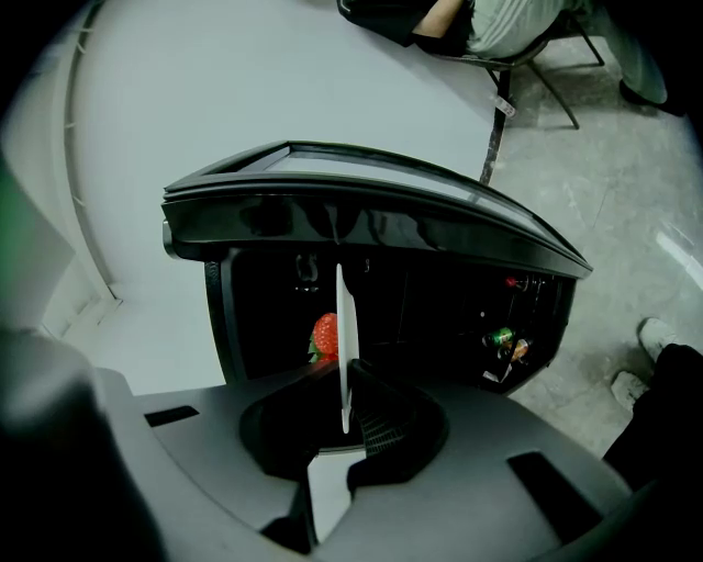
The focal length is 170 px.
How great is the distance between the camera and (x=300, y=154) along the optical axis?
1.014 feet

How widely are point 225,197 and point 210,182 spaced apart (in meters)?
0.015

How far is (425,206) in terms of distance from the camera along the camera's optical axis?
10.7cm

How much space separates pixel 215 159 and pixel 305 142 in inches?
18.90

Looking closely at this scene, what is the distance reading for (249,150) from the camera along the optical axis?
0.549ft

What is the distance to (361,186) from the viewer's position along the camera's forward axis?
0.095 m

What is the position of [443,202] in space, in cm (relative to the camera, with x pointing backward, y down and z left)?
(-10.6, -5.6, -6.7)

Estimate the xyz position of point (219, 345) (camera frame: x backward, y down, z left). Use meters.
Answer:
(-0.151, 0.074, 0.150)

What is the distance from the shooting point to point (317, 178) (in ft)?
0.296

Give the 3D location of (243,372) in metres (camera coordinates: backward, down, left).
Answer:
(-0.162, 0.111, 0.129)

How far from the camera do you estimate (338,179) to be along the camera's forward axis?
9.2cm

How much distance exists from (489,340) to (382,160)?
2.101ft

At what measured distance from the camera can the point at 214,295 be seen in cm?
14.3

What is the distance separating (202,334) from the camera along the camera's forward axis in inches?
28.00

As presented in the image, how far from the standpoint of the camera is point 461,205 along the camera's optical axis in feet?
0.359
